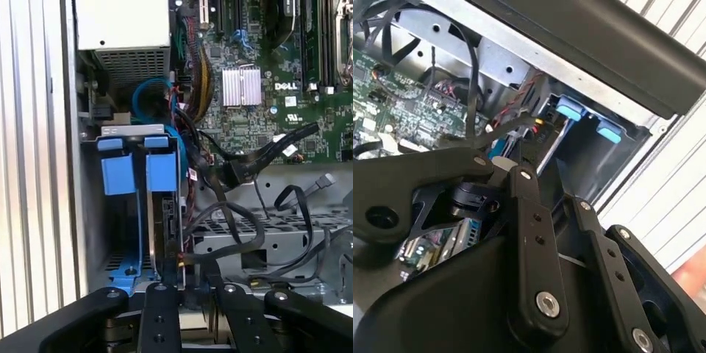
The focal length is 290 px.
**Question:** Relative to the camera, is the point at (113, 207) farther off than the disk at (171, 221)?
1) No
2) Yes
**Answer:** 2) Yes

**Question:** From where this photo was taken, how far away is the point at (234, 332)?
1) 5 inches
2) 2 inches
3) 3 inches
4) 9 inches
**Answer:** 3) 3 inches

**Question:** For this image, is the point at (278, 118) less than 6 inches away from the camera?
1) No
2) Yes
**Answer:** 1) No

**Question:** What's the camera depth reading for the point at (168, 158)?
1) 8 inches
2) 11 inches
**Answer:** 1) 8 inches

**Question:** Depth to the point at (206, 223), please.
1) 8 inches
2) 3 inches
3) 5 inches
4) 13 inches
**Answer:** 4) 13 inches

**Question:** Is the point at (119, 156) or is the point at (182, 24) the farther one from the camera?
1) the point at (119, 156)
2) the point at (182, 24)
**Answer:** 2) the point at (182, 24)

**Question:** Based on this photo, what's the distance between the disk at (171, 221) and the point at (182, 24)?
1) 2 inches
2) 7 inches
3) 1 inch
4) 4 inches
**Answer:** 2) 7 inches

